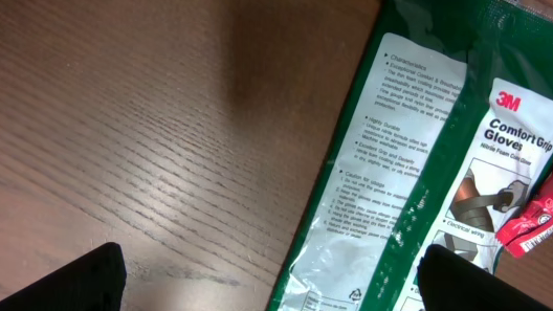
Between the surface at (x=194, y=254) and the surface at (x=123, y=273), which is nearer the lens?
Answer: surface at (x=123, y=273)
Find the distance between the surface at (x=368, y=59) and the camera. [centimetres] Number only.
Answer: 18.4
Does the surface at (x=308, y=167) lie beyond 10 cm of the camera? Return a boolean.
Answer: True
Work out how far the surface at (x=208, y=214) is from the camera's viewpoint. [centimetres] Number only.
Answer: 20.8
